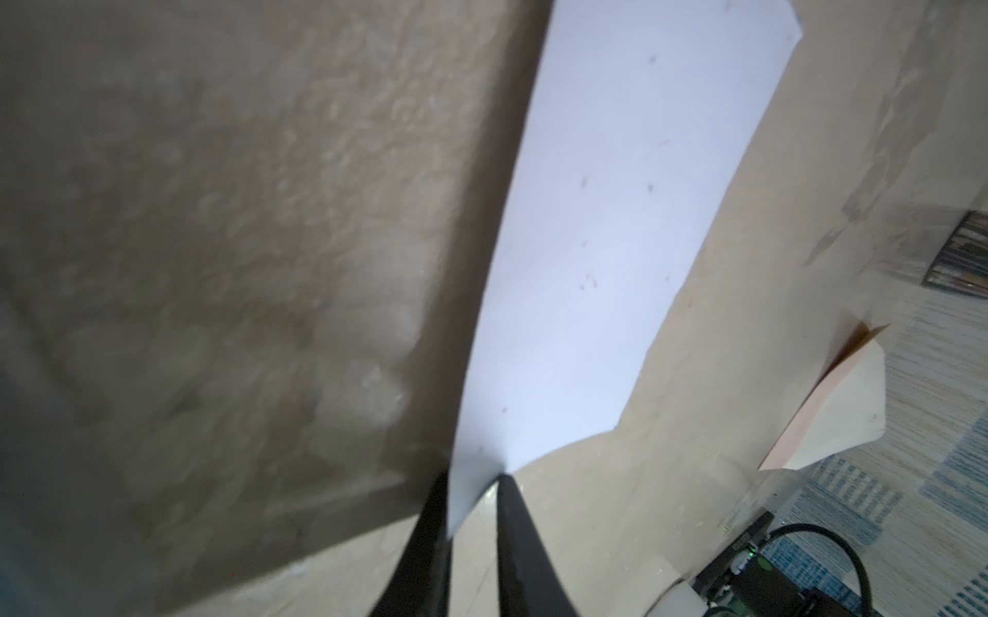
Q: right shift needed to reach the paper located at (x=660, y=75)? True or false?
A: true
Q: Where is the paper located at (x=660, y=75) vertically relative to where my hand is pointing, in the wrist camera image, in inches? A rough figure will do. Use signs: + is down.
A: -4
